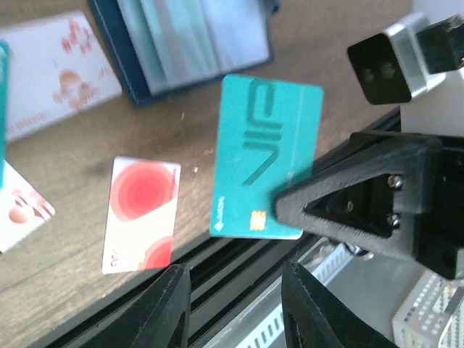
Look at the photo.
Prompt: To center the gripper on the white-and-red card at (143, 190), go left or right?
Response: left

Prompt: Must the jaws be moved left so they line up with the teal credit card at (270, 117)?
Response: no

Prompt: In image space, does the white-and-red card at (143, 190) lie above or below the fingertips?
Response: above

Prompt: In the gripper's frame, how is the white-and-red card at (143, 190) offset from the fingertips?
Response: left by 71 mm, down by 31 mm and forward by 123 mm

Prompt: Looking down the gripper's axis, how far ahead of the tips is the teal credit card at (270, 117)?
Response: 77 mm

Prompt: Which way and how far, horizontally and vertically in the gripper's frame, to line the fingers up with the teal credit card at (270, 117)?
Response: right by 18 mm and up by 37 mm

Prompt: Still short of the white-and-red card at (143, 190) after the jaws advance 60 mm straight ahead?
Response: yes

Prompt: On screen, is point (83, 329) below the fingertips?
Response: yes

